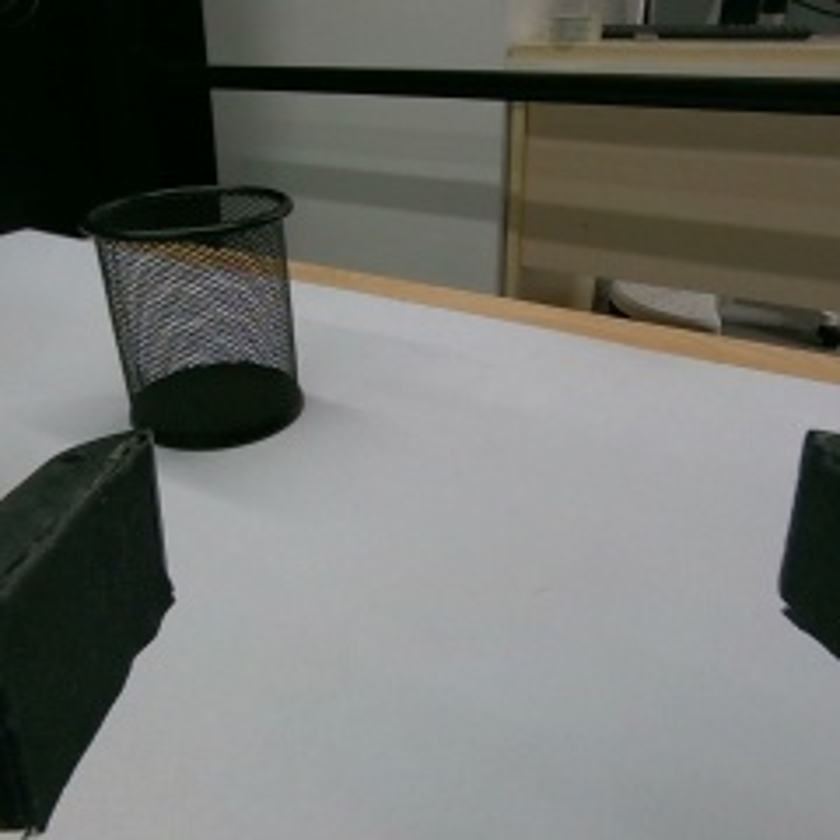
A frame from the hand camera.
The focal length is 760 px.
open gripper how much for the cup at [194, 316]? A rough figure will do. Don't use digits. eight centimetres
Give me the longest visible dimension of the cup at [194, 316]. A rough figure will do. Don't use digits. twelve centimetres
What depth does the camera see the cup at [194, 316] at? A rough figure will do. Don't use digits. thirty-one centimetres
